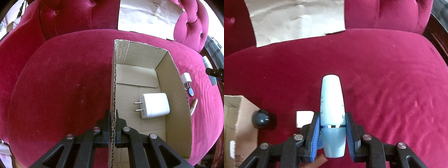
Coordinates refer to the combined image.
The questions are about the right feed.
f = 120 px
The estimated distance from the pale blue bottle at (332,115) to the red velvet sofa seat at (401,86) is 7.8 inches.
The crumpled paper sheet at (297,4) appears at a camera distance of 10.5 inches.
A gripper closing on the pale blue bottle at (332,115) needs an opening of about 1.0 inches.
